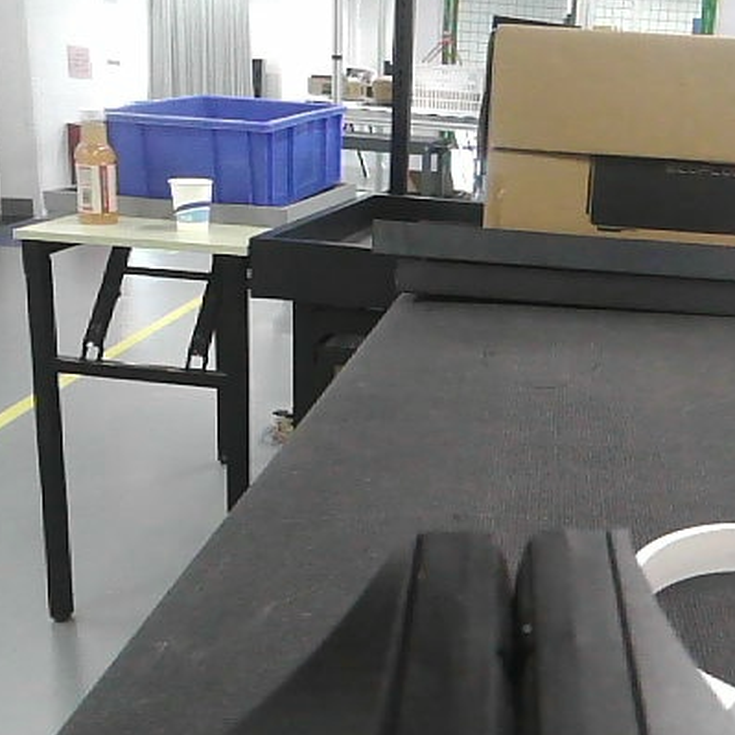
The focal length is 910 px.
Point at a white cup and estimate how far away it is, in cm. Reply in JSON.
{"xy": [192, 192], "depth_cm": 146.5}
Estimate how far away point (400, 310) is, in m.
0.95
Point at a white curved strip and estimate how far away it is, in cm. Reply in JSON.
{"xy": [721, 548], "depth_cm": 46.3}
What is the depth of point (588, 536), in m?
0.11
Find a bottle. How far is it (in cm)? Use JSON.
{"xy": [94, 155], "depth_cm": 144.6}
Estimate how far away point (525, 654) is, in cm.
8.6
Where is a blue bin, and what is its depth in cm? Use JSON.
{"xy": [269, 151], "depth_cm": 153.6}
